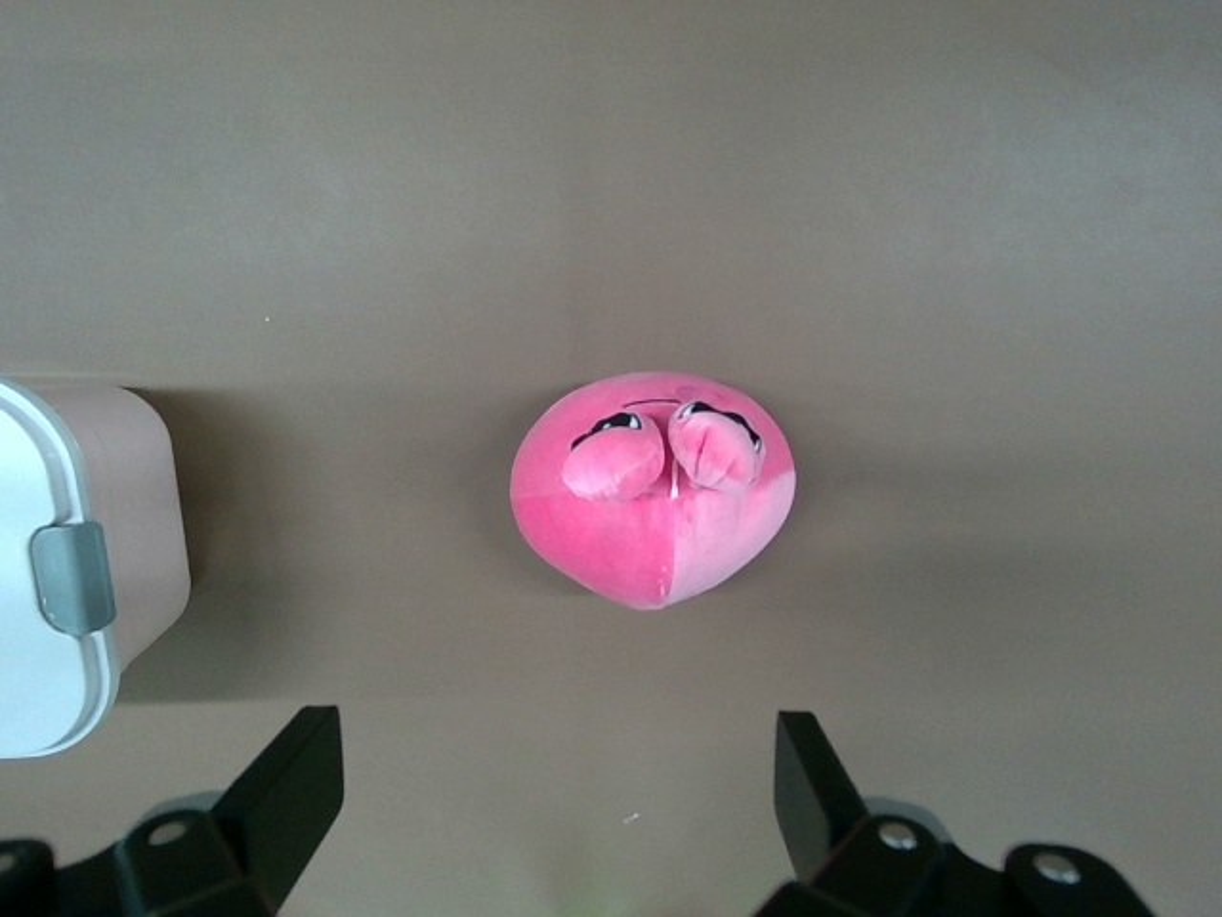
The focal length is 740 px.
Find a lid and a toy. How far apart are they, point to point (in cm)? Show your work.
Lid: at (58, 593), depth ≈ 41.3 cm
Toy: at (652, 482), depth ≈ 40.2 cm
Difference across the image ≈ 34.0 cm
Depth difference = 41.3 − 40.2 = 1.1 cm
Distance = √(difference across the image² + depth difference²) = √(34.0² + 1.1²) = 34.0 cm
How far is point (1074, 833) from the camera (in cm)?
62.8
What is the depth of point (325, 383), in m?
0.548
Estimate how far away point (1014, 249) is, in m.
0.529
